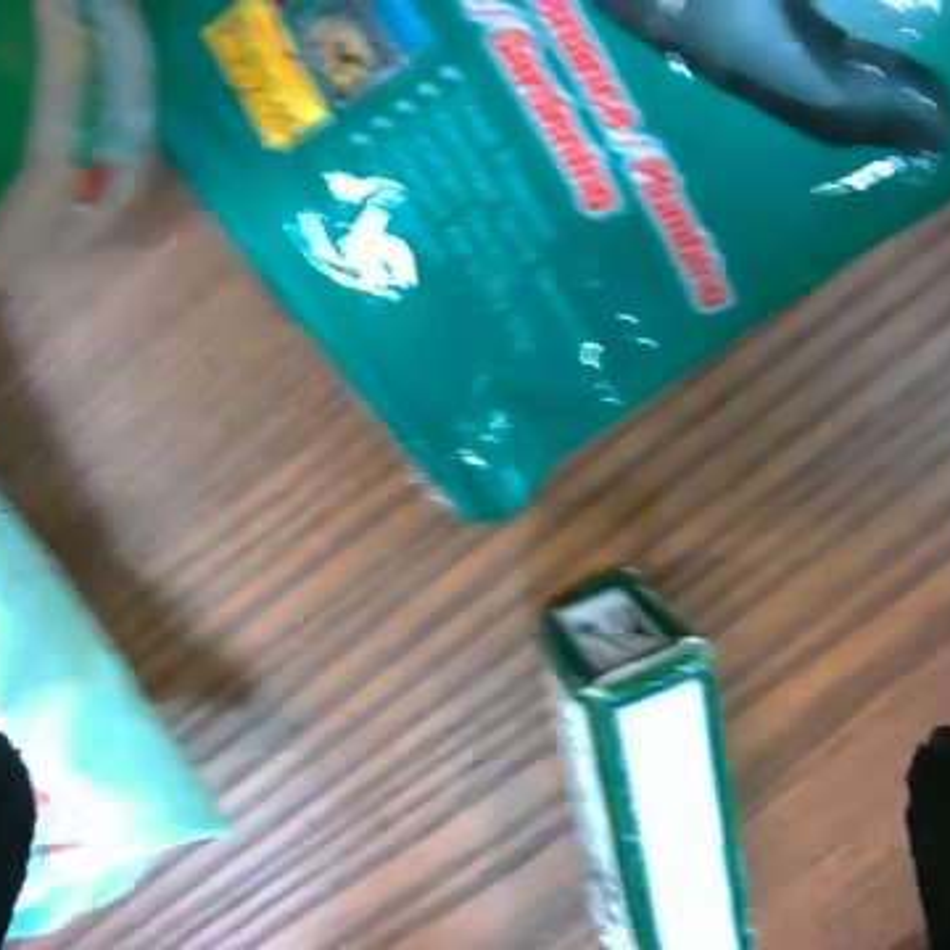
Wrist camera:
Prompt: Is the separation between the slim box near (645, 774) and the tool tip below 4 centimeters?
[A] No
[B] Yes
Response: A

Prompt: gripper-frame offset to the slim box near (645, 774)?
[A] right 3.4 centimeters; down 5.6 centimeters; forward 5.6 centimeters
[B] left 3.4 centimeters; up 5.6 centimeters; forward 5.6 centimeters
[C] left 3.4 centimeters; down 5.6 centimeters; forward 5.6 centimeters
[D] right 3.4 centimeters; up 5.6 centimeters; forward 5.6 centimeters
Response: A

